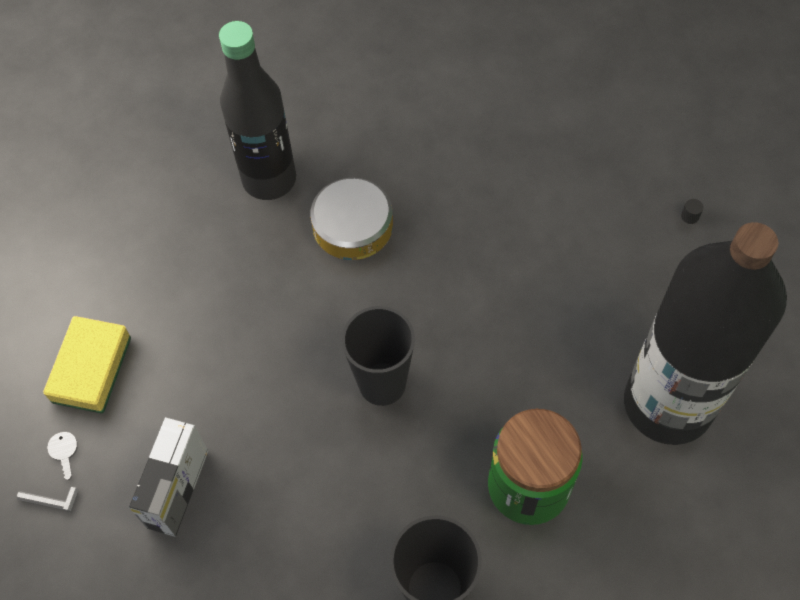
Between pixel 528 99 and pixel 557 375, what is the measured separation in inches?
13.30

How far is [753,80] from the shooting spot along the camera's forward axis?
1223 millimetres

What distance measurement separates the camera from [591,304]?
109.8 centimetres

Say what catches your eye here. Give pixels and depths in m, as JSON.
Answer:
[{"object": "can", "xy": [352, 218], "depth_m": 1.110}, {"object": "sponge", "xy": [87, 364], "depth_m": 1.050}]

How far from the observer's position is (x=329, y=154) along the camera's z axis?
118.9 cm

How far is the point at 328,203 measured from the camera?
3.670ft

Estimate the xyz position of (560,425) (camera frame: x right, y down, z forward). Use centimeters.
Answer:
(13.7, 10.7, 92.3)

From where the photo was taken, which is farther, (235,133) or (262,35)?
(262,35)

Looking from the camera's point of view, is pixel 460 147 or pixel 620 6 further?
pixel 620 6

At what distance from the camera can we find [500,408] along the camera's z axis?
1049 millimetres

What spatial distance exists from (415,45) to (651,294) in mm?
406

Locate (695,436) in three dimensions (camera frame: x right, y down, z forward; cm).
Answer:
(27.9, 12.9, 101.8)

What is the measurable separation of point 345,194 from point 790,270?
18.33 inches

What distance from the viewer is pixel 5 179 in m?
1.18

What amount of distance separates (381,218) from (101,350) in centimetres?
30.8

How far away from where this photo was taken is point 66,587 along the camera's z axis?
0.98 meters

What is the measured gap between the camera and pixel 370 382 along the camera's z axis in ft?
3.23

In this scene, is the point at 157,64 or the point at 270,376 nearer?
the point at 270,376
